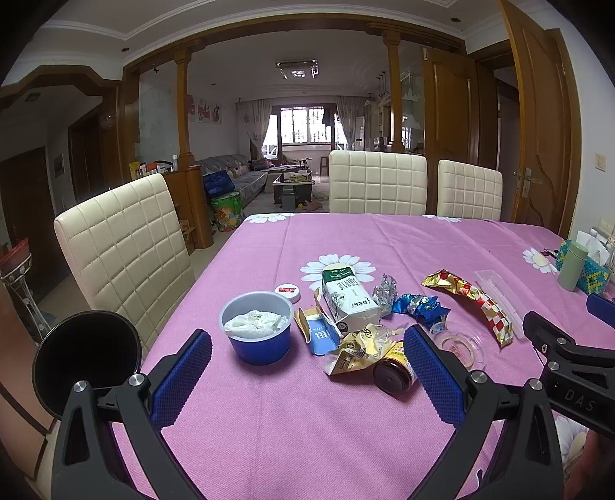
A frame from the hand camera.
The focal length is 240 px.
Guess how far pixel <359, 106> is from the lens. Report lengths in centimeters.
468.4 centimeters
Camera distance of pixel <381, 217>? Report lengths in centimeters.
70.6 centimeters
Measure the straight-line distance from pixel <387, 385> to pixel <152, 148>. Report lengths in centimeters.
312.2 centimeters
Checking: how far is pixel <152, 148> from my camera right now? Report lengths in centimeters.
214.3 centimeters
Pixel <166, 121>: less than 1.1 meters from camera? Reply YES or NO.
NO
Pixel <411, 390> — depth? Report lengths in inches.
8.1 inches
